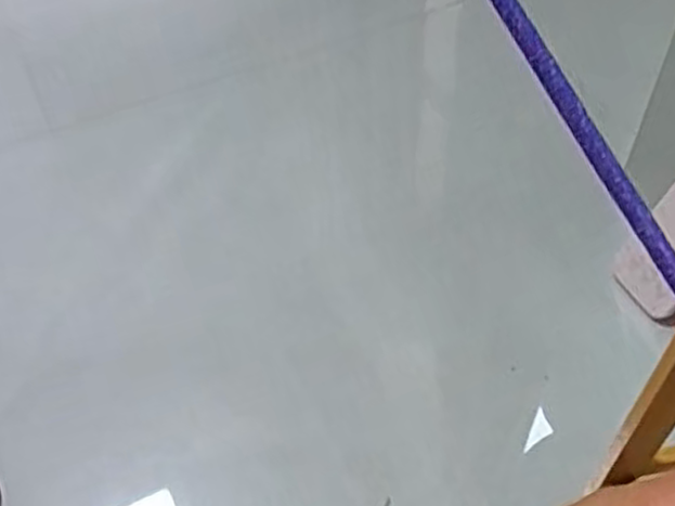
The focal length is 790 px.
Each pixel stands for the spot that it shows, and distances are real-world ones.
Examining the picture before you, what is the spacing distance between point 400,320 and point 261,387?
0.13 meters

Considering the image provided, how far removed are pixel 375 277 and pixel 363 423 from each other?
12.9 centimetres

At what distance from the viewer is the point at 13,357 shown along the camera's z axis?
2.360 ft

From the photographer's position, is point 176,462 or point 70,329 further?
point 70,329

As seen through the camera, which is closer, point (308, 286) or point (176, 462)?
point (176, 462)

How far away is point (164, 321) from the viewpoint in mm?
729

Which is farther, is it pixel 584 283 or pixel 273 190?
pixel 273 190

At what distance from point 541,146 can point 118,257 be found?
45.3 centimetres

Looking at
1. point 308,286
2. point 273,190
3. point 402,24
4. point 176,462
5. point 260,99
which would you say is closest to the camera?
point 176,462

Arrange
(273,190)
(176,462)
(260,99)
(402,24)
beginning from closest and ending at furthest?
(176,462) < (273,190) < (260,99) < (402,24)

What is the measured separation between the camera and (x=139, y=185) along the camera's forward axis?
835mm

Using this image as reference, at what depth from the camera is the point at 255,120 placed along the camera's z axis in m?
0.88

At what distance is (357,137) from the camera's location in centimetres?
84.4

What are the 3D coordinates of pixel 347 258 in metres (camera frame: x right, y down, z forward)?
(0.009, 0.005, 0.731)

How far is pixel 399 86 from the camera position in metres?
0.96

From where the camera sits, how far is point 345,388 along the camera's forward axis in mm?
675

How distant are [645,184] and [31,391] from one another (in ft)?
1.91

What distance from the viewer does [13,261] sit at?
0.78m

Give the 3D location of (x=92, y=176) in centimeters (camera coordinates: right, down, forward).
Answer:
(-25.9, -8.2, 85.9)

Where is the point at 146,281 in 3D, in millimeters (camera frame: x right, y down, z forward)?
(-179, 27, 763)

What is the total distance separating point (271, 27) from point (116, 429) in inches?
23.36

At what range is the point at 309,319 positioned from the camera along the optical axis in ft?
2.29

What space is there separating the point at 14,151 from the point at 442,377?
541mm
